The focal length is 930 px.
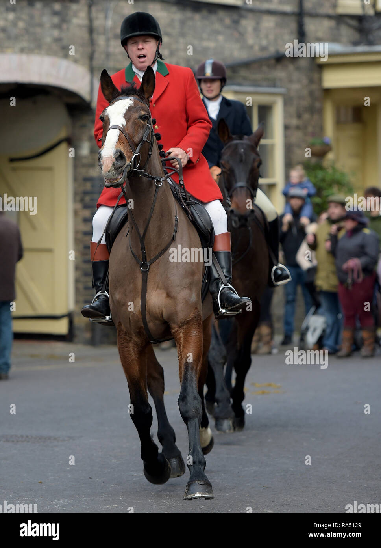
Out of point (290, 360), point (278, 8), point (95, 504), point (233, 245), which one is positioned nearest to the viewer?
point (95, 504)

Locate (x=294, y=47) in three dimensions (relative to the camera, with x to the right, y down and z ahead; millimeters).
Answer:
(2001, -4330, 17719)

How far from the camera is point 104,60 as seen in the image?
14.8 metres

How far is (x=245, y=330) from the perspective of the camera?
28.1ft

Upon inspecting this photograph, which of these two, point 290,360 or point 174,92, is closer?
point 174,92

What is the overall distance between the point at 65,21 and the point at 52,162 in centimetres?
226

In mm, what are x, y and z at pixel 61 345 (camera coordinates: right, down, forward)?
(-2096, 1164, 15000)

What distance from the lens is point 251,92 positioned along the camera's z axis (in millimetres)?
16906

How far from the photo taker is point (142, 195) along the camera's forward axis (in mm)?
5746

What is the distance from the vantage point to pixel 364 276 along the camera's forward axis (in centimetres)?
1390

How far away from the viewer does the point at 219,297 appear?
6266 millimetres

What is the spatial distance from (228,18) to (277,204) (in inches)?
137

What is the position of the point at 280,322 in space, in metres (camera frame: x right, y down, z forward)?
(1.68, 0.91, 17.41)

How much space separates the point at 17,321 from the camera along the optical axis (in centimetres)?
1562

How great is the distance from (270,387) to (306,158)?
7.74 metres

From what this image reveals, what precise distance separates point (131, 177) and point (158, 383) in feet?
5.98

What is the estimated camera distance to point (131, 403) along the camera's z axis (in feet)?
20.3

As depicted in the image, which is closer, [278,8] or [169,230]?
[169,230]

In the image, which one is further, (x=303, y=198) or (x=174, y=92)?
(x=303, y=198)

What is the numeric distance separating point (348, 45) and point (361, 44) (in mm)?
391

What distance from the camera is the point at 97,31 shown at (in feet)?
48.1

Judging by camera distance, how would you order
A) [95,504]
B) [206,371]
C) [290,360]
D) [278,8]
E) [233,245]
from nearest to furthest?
[95,504] < [206,371] < [233,245] < [290,360] < [278,8]

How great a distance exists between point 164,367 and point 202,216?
6651mm
